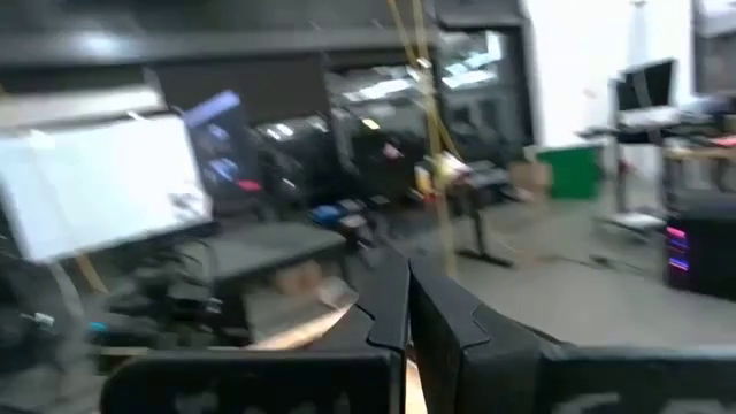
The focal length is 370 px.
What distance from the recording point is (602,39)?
404.0cm

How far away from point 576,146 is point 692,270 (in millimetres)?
2379

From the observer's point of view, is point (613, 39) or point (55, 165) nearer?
point (55, 165)

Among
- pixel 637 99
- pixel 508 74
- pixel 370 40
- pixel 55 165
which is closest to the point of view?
pixel 55 165

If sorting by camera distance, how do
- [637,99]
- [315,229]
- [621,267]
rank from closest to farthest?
[315,229], [621,267], [637,99]

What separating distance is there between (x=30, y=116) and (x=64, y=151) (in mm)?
373

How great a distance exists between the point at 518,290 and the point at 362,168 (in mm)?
1465

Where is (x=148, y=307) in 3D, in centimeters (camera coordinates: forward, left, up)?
(51.8, 31.8, -14.2)

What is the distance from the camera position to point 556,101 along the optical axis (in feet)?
14.865

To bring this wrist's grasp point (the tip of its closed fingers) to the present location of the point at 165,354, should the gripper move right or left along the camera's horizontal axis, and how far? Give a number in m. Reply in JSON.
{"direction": "left", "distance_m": 0.030}

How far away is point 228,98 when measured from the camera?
1.176 metres

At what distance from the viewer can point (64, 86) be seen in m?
2.592

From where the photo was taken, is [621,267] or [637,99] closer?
[621,267]

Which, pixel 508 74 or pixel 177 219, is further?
pixel 508 74

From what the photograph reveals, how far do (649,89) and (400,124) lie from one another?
7.199 ft

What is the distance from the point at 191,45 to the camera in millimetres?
2984

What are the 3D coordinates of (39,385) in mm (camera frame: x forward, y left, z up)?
(2551, 2320, -1239)

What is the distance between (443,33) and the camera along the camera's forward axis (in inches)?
163.71

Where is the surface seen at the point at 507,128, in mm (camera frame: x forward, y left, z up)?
(4670, -1660, 981)

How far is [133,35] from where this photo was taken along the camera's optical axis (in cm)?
279.5

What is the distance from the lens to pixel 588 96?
14.012 feet

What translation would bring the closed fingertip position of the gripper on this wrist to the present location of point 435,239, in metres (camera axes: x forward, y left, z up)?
(3.981, -0.645, -0.348)

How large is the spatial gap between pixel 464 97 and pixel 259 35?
233.4 cm

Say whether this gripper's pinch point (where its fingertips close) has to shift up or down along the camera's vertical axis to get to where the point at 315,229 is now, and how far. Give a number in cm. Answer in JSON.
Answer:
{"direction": "down", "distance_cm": 6.7}

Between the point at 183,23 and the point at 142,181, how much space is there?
4.345 ft

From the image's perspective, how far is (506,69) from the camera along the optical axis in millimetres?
4588

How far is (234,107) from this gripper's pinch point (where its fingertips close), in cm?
117.5
